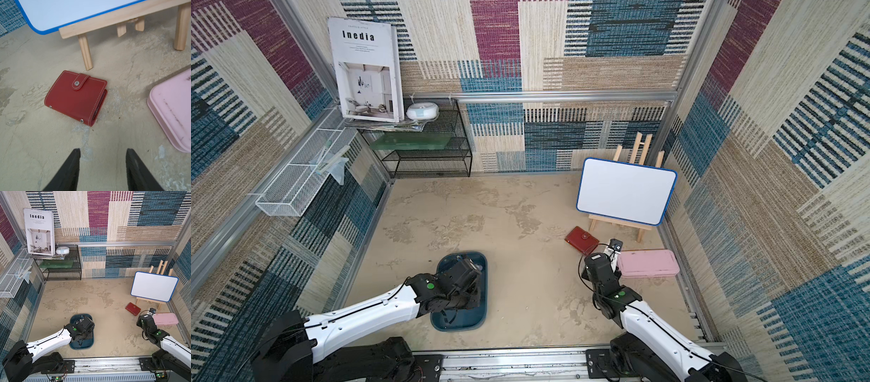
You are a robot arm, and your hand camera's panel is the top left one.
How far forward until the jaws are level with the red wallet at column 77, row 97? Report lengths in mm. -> 109mm along the approach axis.
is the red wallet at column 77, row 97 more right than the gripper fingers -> no
